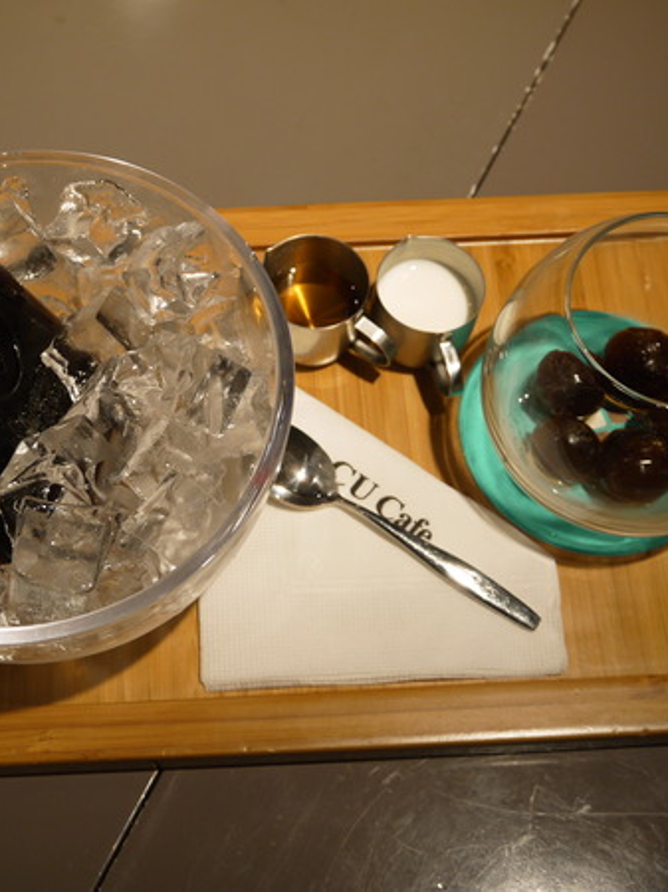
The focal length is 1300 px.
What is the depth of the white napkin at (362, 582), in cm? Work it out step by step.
Edge pixels: (197, 605), (561, 605)
Real span across the line of sight: about 13.3 cm
Span in pixels = 561 - 197 = 364 px
Depth = focal length * real span / span in pixels = 1300 * 13.3 / 364 = 47.5 cm
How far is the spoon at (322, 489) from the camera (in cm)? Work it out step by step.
Edge pixels: (286, 439), (533, 631)
Real span across the line of sight: about 11.2 cm
Span in pixels = sqrt((533 - 286)^2 + (631 - 439)^2) = 313 px
Depth = focal length * real span / span in pixels = 1300 * 11.2 / 313 = 46.5 cm
